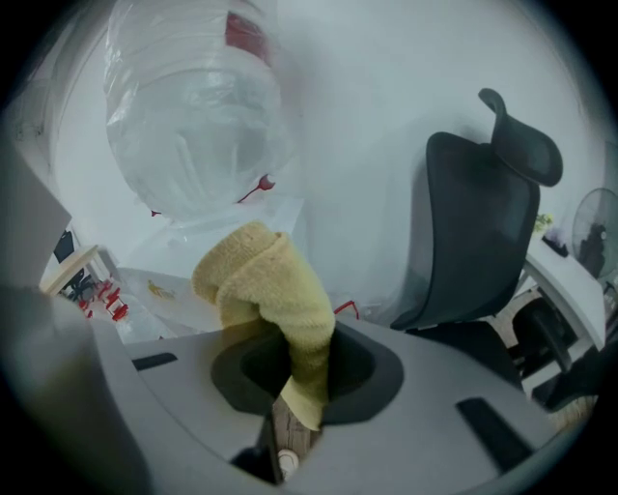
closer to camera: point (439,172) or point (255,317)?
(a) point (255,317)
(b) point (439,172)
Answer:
(a)
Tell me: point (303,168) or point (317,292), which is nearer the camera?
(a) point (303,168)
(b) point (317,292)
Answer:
(b)
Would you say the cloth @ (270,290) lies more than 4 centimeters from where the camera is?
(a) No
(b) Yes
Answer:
(b)
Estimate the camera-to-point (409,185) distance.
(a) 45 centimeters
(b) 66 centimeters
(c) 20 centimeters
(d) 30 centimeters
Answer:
(d)
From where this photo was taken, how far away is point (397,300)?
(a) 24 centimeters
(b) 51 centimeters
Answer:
(b)
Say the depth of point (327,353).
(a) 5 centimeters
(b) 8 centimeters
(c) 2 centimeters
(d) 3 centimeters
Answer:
(b)
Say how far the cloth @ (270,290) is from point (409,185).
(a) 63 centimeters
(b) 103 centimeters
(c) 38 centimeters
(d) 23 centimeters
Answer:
(c)
